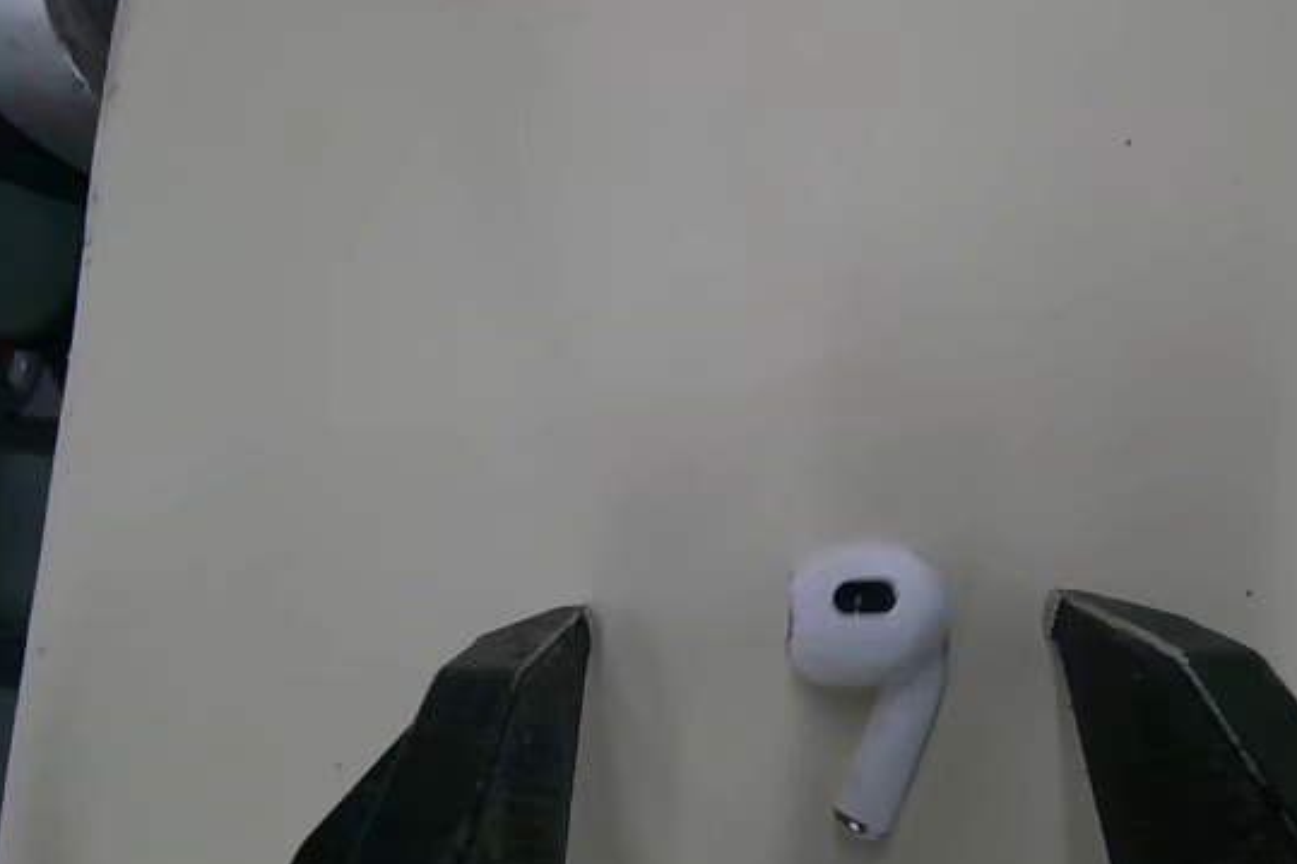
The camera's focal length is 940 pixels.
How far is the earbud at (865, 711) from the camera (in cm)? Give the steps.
True size ≈ 3.2 cm
Opposite edges: (860, 836), (872, 542)
Size in the image = √((872 - 860)² + (836 - 542)²) = 294 px
Distance from the camera = focal length · true size / size in the image = 940 · 3.2 / 294 = 10.2 cm
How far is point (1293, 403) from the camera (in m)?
0.10
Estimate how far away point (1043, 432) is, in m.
0.10
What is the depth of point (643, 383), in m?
0.11
